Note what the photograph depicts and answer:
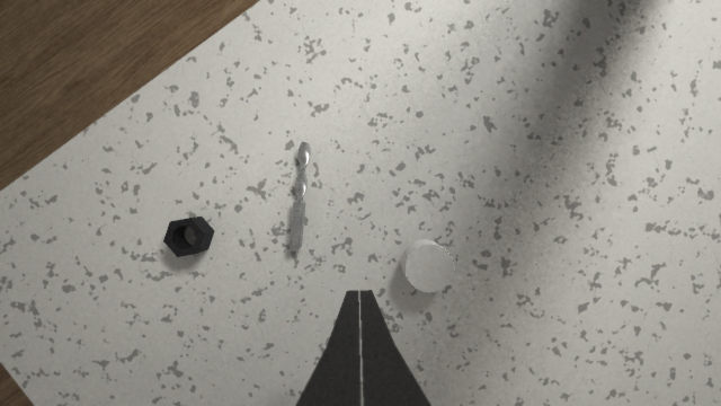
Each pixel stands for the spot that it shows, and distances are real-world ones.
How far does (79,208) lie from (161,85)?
0.14m

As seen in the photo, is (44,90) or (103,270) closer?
(103,270)

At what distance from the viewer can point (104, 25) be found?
93.4cm

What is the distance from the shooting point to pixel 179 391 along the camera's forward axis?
10.22 inches

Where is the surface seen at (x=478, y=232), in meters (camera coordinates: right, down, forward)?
(0.111, 0.028, 0.255)

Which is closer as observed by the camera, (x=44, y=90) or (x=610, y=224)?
(x=610, y=224)

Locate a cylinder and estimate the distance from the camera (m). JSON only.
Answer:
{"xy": [427, 265], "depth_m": 0.234}

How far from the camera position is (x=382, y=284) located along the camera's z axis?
0.842 ft

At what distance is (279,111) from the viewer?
0.822 ft

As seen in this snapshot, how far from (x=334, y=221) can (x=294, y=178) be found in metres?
0.05

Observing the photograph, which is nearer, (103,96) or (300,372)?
(300,372)

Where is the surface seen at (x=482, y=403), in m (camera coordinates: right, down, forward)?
(0.118, 0.193, 0.261)

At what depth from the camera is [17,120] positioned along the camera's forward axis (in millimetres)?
945

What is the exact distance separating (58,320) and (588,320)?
1.660 ft

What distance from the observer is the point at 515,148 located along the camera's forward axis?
252 millimetres

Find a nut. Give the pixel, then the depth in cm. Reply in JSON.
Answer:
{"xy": [180, 240], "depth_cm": 24.7}

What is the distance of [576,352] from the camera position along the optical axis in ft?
0.85

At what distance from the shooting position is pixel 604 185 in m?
0.25

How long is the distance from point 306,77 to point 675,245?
1.252 ft
